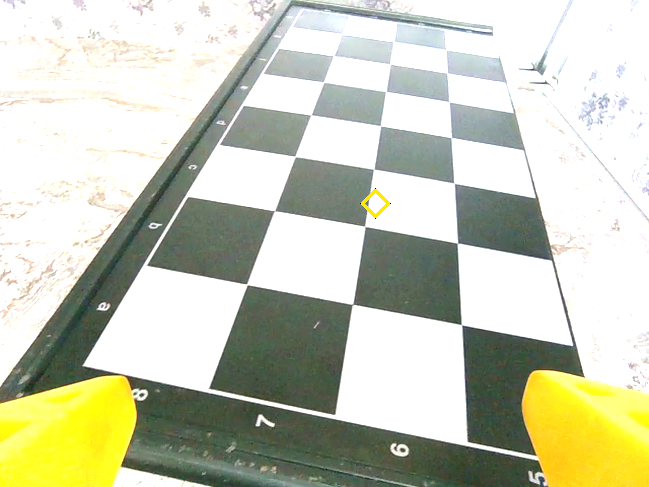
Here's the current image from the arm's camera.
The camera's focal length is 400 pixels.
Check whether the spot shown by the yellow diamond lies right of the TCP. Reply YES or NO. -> YES
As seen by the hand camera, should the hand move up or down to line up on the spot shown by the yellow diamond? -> Up, in the image.
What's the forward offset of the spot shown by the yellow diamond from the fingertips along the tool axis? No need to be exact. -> Approximately 10 centimetres.
